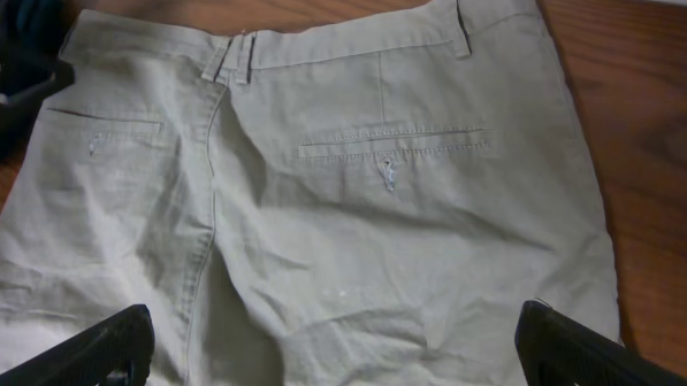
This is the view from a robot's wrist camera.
distance camera pixel <577, 384>
Tell me briefly.
The z-distance from the camera to pixel <577, 384> is 7.3 centimeters.
How far does the camera sit from pixel <459, 21>? Tell me briefly.
Measured from the camera, pixel <459, 21> is 28.3 centimeters away.
Pixel <221, 56> vs pixel <671, 275>: is the first one nearer the camera? Reply YES or NO.
NO
What's the distance to pixel <335, 237> from the camera position? Tell me briefly.
The camera is separated from pixel <335, 237> by 27.5 centimeters.
In this image, is pixel <524, 167> over 40 centimeters away from the camera? Reply YES or NO.
NO
